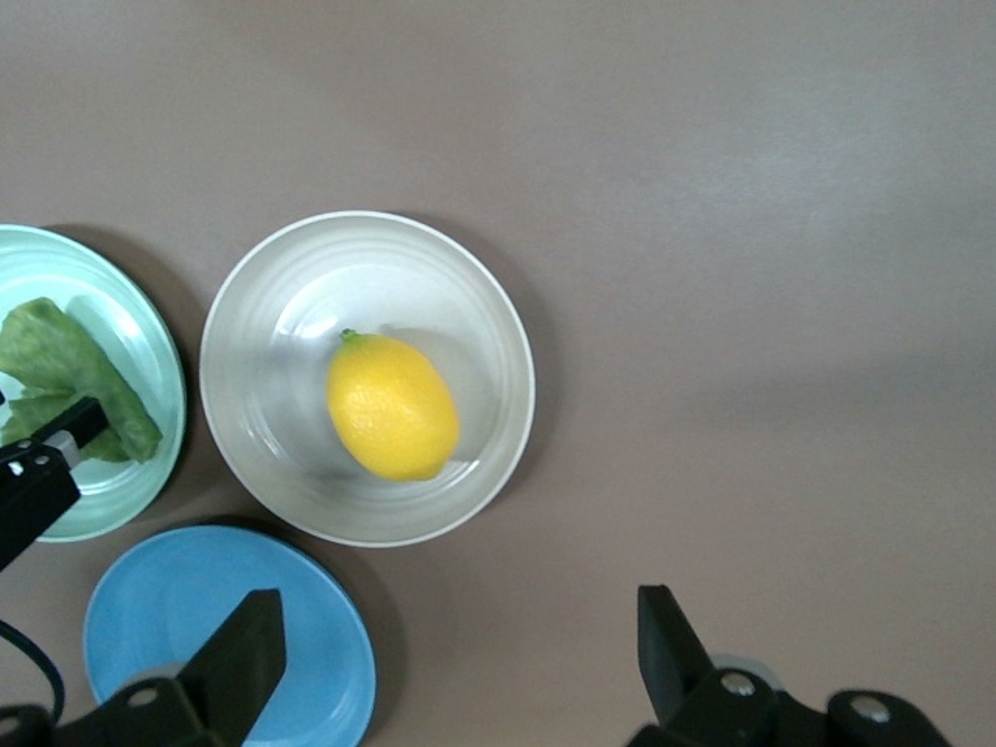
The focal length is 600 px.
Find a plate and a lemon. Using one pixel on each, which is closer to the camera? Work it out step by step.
Plate: at (42, 263), depth ~ 36.2 cm
Lemon: at (389, 400), depth ~ 30.6 cm
Compare the depths: 30.6 < 36.2
Closer: lemon
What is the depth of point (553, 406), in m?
0.364
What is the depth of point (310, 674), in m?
0.397
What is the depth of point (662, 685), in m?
0.126
